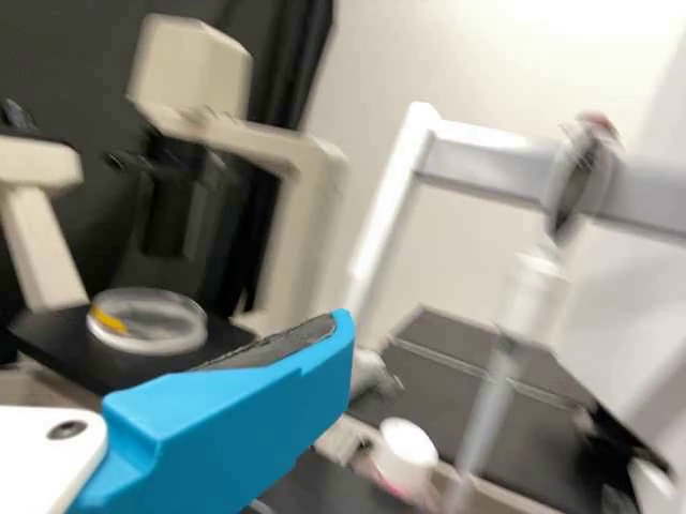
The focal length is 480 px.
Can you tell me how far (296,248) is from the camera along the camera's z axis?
0.355m

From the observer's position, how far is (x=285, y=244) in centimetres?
35.6

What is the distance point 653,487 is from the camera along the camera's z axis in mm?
356

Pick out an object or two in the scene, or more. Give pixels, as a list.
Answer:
- blurred dish (148,322)

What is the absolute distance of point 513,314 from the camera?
0.350 m

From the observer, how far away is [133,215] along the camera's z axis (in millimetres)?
946
